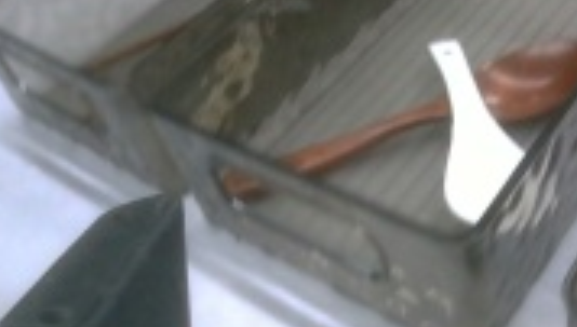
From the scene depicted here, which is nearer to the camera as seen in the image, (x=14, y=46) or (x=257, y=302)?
(x=257, y=302)

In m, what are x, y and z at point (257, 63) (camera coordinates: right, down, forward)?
(-0.014, -0.048, 0.344)

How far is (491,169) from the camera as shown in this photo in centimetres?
29.4

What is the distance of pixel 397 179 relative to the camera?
0.322m

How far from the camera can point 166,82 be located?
1.011 ft

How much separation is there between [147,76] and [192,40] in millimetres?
27

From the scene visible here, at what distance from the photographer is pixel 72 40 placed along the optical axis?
0.451m

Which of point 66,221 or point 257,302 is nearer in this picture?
point 257,302

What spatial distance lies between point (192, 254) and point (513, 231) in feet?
0.508

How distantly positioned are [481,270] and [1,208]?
0.880 ft

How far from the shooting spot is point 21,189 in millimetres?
387

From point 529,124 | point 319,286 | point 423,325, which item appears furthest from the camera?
point 529,124

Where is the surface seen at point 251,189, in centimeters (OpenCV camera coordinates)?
(-1.4, 1.1, 28.5)

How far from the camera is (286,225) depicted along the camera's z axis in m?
0.283

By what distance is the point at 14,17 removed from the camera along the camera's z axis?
0.419 metres

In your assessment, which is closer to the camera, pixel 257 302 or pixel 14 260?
pixel 257 302

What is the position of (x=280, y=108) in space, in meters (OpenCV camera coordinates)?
(-0.003, -0.028, 0.367)

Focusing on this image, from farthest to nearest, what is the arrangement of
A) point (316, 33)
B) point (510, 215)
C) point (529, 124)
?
point (316, 33) > point (529, 124) > point (510, 215)

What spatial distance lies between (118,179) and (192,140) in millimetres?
113

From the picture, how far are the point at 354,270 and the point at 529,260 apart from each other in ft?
0.212

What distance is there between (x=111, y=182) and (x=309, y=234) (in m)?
0.138

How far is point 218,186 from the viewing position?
292 mm

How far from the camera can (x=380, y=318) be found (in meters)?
0.277
